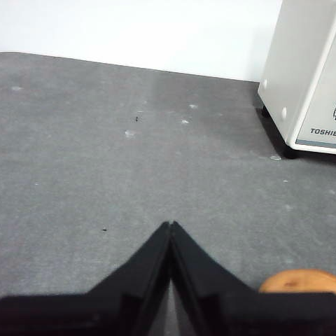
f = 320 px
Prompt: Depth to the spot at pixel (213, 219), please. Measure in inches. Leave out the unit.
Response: 12.6

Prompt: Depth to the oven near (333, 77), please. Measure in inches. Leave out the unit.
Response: 14.2

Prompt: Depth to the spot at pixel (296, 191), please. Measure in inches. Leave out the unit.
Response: 14.8

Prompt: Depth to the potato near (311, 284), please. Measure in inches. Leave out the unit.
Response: 8.2

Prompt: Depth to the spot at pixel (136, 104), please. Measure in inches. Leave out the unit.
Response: 21.4

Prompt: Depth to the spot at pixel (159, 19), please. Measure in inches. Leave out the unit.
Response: 26.7

